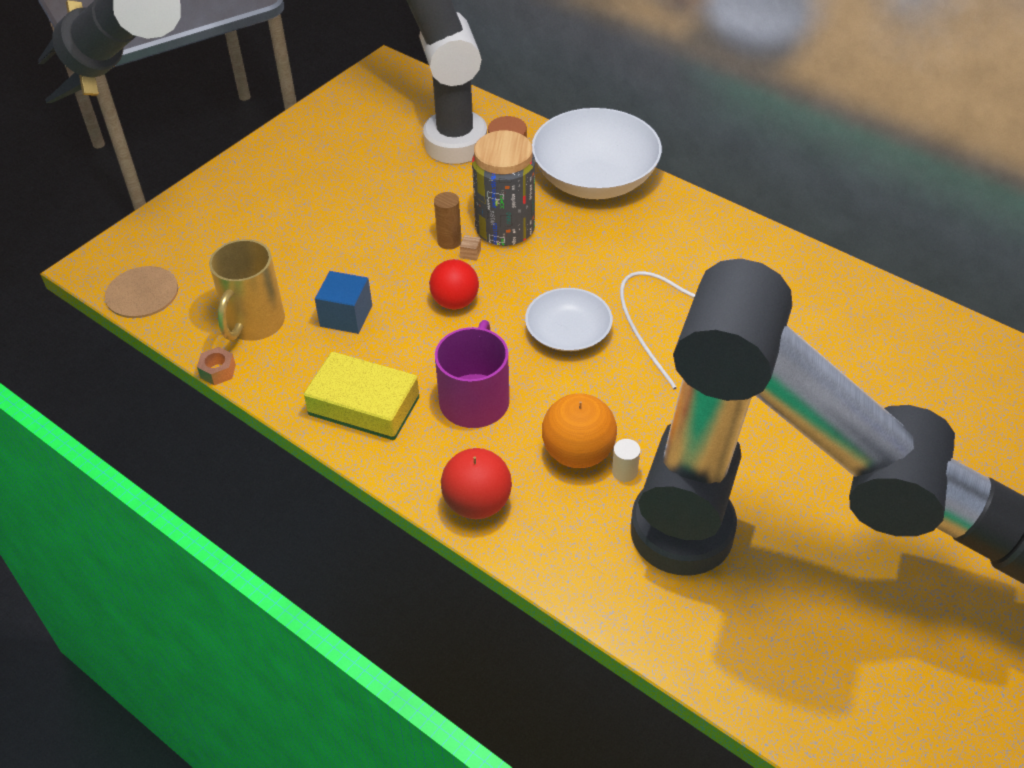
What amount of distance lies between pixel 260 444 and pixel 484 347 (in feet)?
3.27

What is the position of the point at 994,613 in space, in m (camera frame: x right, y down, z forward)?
(0.484, 0.230, 1.172)

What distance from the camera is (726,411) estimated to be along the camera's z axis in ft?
3.40

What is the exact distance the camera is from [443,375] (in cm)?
129.3

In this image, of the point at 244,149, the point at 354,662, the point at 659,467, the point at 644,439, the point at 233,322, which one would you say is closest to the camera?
the point at 354,662

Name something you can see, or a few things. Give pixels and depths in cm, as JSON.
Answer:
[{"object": "block", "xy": [470, 248], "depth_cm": 151.2}]

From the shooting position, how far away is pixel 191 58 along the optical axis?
309.6 centimetres

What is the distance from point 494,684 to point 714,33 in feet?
3.47

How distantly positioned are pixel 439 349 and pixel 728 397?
0.42 meters

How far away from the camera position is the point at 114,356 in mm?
2385

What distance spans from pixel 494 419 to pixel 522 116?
0.59 m

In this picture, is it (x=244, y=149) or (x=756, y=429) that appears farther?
(x=244, y=149)

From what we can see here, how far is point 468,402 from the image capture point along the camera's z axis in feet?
4.29

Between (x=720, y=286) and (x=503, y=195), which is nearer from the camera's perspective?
(x=720, y=286)

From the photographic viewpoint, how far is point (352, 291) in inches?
55.85

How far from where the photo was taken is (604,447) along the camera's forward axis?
4.130 feet

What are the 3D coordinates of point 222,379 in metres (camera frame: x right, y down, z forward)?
(-0.344, -0.005, 1.389)

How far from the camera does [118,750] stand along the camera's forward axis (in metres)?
1.83
